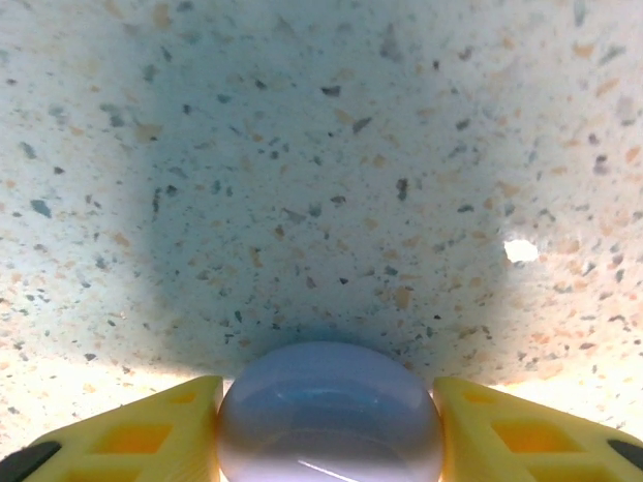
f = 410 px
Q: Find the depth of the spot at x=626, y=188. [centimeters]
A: 7.3
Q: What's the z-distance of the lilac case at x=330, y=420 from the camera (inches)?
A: 3.1
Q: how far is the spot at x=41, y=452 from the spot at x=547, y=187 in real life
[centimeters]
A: 9.5
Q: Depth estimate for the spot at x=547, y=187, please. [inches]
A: 2.9
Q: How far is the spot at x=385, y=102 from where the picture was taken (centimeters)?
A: 6.9
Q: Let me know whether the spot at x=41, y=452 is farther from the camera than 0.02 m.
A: Yes
